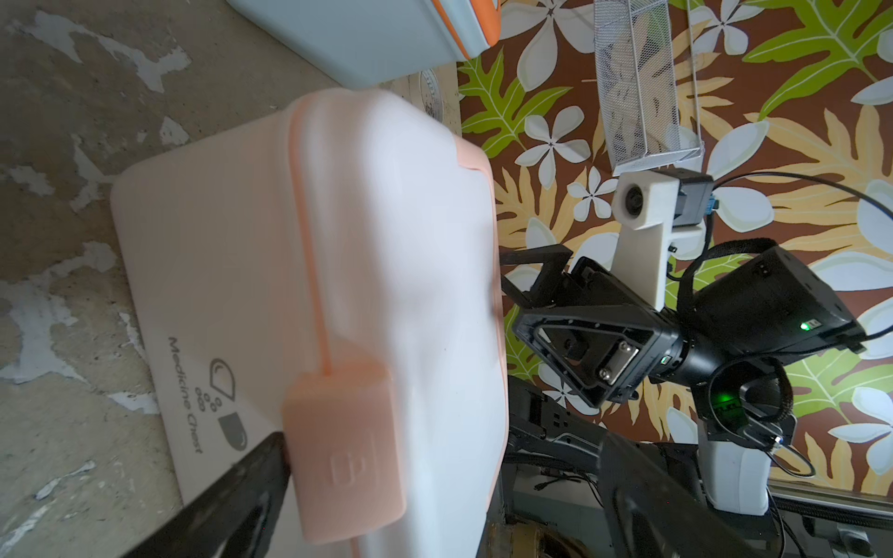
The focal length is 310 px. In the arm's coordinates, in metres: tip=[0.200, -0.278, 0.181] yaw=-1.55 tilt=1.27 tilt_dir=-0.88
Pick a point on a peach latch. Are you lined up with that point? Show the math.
Peach latch: at (346, 454)
Going straight down, the gripper lands at: (239, 422)
Offset right in the picture ≈ -0.014 m (measured in the arm's xy plane; from this camera angle, the point appears right of the landing spot)
Offset up in the picture ≈ 0.001 m
Picture right, in the arm's axes = (cos(yaw), sin(yaw)) = (cos(-1.55), sin(-1.55)) = (0.021, -1.000)
Picture up, in the arm's axes = (-sin(yaw), cos(yaw)) = (1.000, 0.021)
Move = offset right × picture right + offset up × picture up = -0.014 × (0.021, -1.000) + 0.001 × (1.000, 0.021) = (0.001, 0.014) m
New position = tip + move = (0.200, -0.278) + (0.001, 0.014) = (0.201, -0.264) m
Distance to move = √(0.001² + 0.014²) = 0.014 m
Lined up (within 0.02 m)? 0.014 < 0.02, so yes
